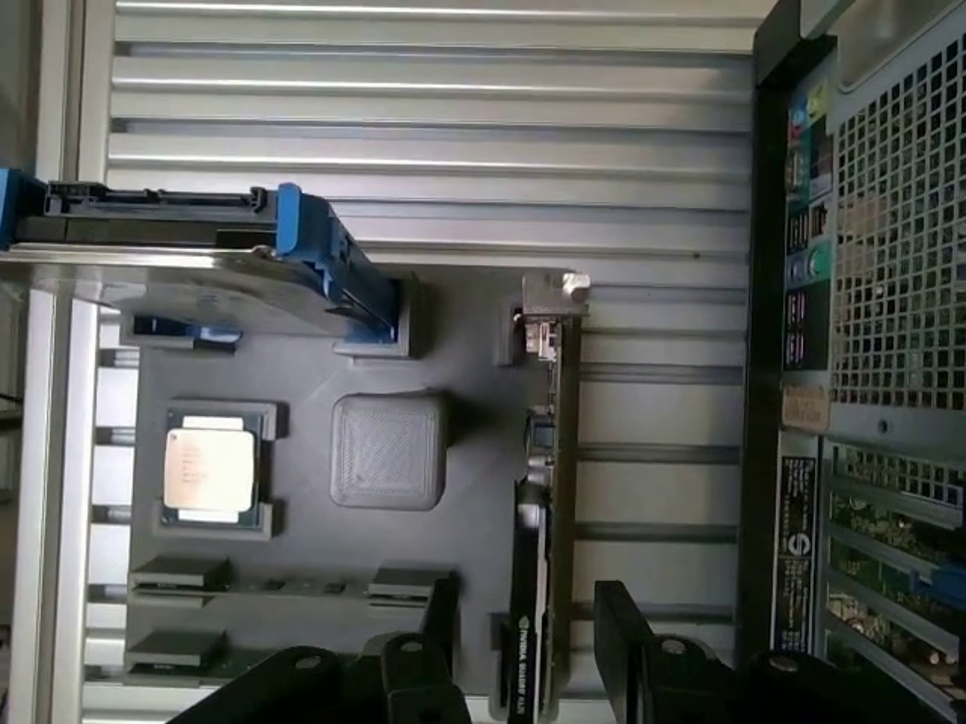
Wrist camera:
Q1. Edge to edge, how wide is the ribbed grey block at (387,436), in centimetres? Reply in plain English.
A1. The true width of the ribbed grey block at (387,436) is 2.8 cm.

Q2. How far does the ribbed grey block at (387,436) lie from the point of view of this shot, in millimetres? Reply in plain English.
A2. Seen from the camera, the ribbed grey block at (387,436) lies at a depth of 150 mm.

